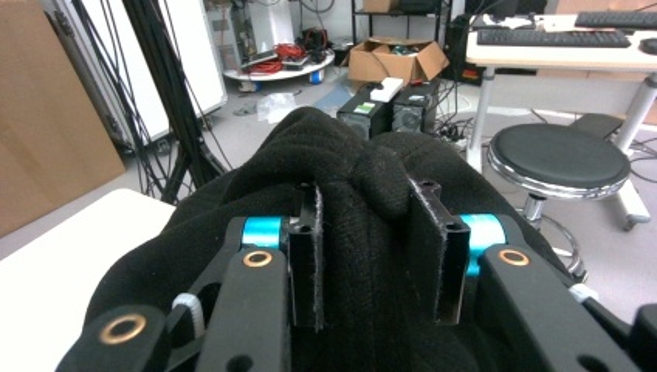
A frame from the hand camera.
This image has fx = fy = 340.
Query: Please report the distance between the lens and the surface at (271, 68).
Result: 2.75 m
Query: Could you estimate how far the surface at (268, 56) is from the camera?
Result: 2.78 m
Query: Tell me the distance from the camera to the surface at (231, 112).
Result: 2.45 m
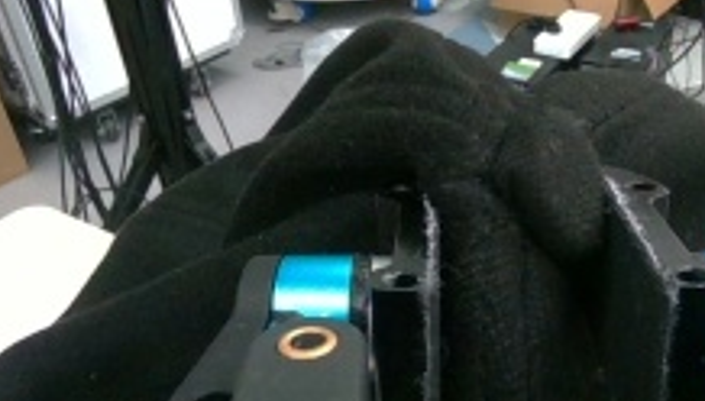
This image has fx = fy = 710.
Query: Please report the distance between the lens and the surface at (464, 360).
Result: 0.09 m
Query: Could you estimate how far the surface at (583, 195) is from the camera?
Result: 0.10 m
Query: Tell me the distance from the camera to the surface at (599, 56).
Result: 1.58 m
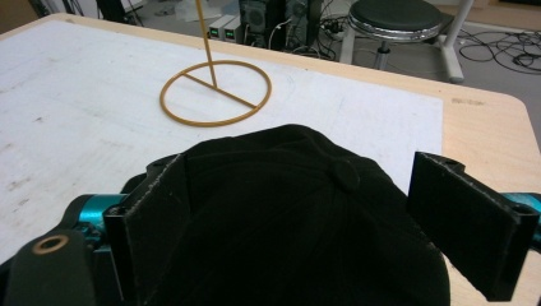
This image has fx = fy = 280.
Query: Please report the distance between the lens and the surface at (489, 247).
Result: 0.07 m
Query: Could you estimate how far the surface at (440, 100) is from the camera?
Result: 0.37 m
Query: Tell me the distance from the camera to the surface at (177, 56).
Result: 0.48 m
